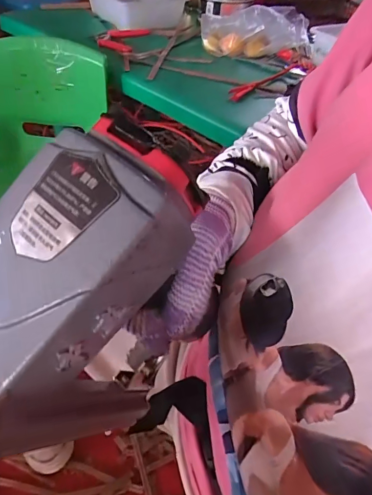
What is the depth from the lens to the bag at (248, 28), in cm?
87.7
